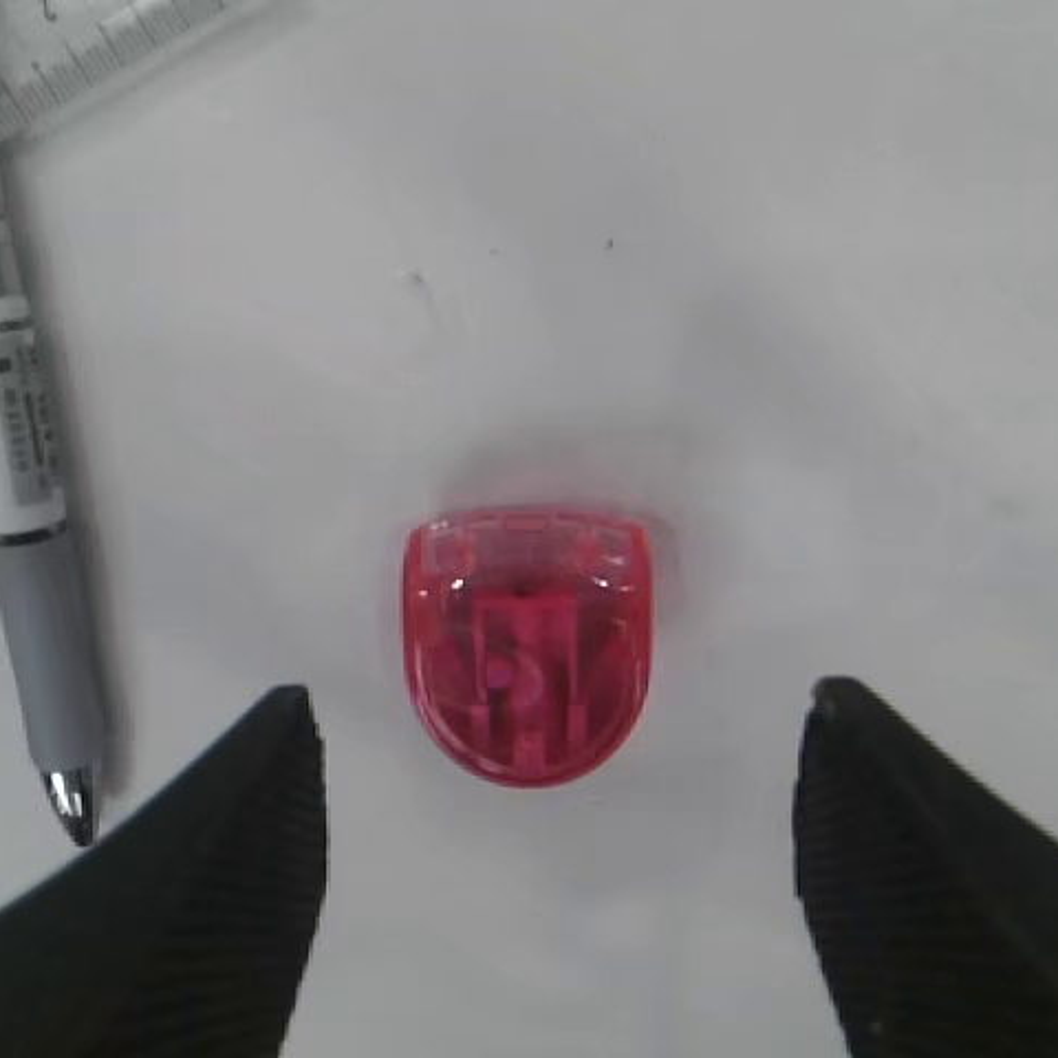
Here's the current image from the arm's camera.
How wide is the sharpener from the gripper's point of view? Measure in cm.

3.6 centimeters.

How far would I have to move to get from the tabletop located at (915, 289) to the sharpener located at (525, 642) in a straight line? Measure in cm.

7.6 centimeters.

